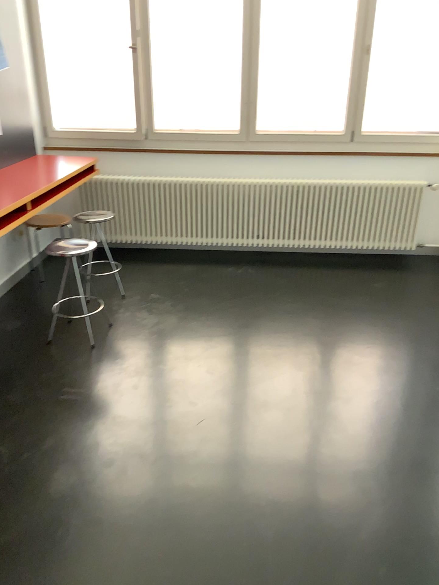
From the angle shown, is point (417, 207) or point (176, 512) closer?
point (176, 512)

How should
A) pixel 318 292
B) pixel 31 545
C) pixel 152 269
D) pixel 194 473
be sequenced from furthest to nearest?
1. pixel 152 269
2. pixel 318 292
3. pixel 194 473
4. pixel 31 545

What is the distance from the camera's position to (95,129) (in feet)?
14.2

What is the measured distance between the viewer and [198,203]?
433cm

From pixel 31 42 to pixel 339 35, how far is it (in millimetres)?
2476

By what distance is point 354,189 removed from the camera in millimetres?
4186

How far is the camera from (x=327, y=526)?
182cm

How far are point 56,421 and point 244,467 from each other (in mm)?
927

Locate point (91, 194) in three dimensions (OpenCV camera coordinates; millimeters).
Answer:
(-1142, -877, 4327)

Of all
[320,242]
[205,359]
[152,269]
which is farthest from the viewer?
[320,242]

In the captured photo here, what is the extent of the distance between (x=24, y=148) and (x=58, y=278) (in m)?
1.02

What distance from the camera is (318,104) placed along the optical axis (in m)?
4.19

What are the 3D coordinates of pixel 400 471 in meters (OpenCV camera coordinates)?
(0.76, 0.75, 2.06)

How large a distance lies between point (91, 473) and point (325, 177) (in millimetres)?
3130

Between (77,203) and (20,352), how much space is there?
1833 mm

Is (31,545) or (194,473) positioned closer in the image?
(31,545)

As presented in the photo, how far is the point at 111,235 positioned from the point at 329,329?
231 centimetres

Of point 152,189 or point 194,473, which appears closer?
point 194,473

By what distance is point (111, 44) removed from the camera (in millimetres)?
4101

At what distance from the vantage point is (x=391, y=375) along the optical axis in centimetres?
273

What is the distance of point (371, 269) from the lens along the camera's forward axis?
13.5ft

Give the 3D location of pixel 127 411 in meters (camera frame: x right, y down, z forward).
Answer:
(-0.45, 0.59, 2.40)

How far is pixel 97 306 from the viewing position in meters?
3.46
